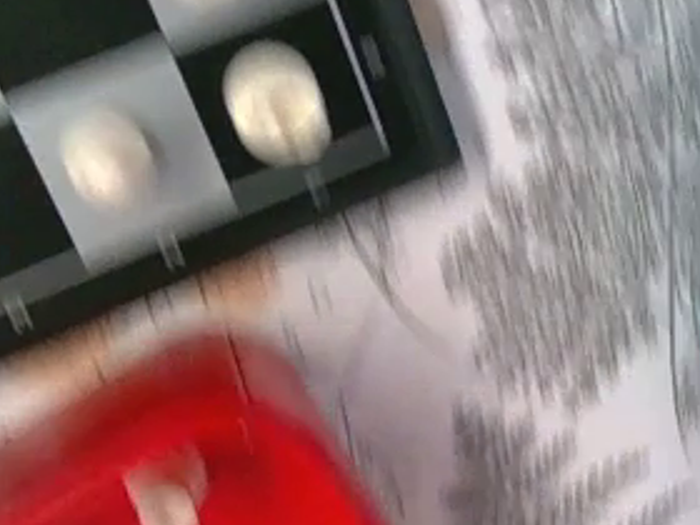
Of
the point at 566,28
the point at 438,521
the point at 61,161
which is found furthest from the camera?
the point at 438,521

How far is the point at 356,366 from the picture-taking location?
0.807 ft

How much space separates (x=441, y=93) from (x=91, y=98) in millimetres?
74

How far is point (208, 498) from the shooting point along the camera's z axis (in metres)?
0.24

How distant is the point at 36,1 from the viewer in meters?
0.20

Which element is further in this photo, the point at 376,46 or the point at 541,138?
the point at 541,138

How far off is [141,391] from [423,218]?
0.237ft

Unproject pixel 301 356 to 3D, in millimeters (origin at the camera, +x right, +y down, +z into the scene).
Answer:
(-11, 21, 243)

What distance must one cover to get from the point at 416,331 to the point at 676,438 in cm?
7.6

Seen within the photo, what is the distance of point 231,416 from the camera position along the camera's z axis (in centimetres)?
18.9

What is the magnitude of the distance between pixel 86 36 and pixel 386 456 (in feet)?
0.38

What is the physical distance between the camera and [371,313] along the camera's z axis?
244 millimetres

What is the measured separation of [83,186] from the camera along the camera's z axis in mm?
209

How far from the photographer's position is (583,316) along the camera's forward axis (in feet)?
0.83

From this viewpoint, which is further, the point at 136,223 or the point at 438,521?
the point at 438,521

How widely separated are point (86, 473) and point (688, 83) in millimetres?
158

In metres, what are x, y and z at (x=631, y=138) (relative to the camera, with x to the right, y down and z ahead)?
(0.065, -0.029, 0.246)

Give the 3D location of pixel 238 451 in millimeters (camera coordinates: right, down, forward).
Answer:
(-24, 42, 240)

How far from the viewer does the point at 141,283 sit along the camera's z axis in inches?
8.54

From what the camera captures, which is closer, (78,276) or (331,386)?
(78,276)

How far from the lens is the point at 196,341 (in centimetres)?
23.5

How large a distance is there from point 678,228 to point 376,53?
0.09 m

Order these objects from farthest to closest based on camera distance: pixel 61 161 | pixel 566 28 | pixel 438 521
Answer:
pixel 438 521 → pixel 566 28 → pixel 61 161
